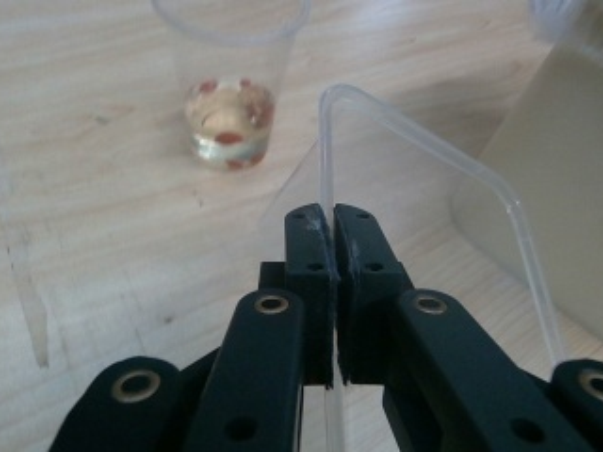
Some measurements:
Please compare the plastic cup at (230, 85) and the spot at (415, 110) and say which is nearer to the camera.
the plastic cup at (230, 85)
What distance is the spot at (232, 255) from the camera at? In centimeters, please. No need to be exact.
roughly 22 cm
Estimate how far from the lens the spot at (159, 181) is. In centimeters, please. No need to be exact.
roughly 24 cm
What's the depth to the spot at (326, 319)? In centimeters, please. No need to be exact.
roughly 8 cm
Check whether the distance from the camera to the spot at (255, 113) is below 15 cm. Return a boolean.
false
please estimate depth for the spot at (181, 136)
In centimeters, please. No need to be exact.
roughly 26 cm
